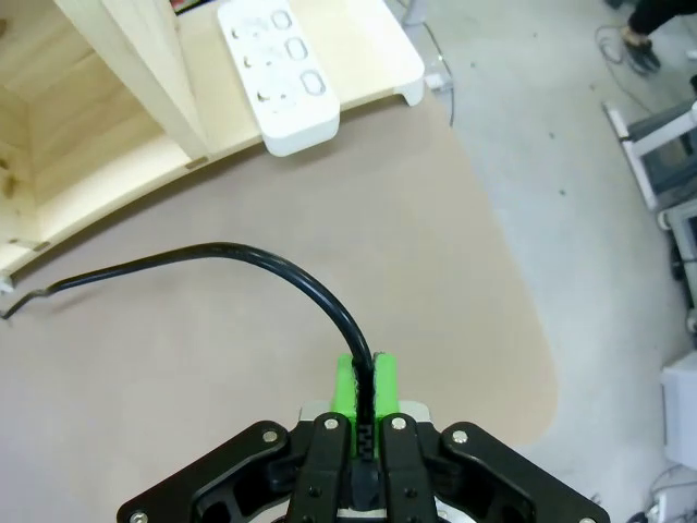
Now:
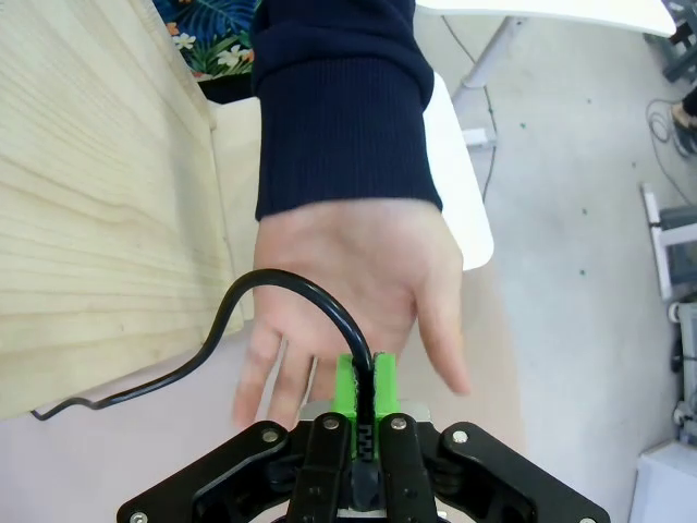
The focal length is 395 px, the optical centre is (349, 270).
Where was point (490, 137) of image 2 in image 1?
[446, 80]
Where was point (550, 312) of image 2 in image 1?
[538, 234]
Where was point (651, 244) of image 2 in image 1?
[625, 157]
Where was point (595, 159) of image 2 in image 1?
[552, 87]
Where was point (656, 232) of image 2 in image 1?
[627, 146]
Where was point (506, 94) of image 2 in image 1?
[454, 40]
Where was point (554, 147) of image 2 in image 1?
[510, 81]
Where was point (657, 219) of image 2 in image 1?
[626, 133]
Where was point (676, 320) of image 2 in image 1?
[668, 227]
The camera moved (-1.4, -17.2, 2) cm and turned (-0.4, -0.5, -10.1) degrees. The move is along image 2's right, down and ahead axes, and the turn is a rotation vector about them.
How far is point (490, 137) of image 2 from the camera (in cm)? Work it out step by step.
Match in image 1: (446, 80)
Lens distortion: too large to triangulate
Depth ≈ 134.6 cm
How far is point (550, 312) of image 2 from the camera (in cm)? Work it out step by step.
Match in image 1: (538, 234)
Lens distortion: too large to triangulate
Depth ≈ 132.9 cm
